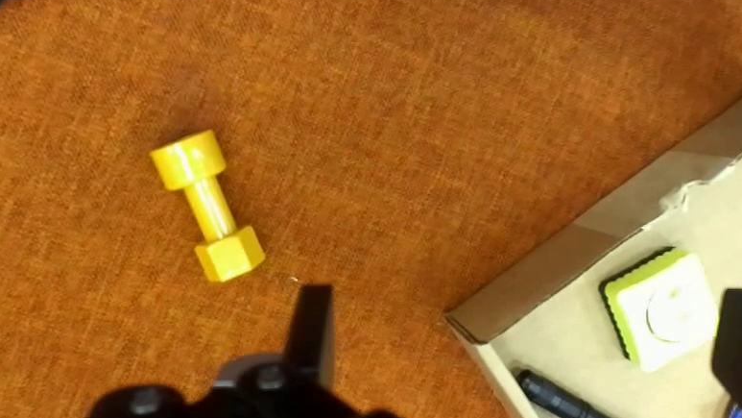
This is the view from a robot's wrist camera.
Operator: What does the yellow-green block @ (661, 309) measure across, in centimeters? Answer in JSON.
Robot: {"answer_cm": 5.5}
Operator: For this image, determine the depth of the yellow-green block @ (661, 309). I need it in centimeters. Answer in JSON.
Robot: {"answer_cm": 37.7}
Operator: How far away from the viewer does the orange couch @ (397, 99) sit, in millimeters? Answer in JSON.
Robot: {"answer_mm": 357}
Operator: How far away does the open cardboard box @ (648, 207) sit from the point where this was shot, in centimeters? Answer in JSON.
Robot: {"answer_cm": 34.7}
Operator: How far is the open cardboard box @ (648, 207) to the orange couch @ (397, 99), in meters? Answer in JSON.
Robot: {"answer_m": 0.136}
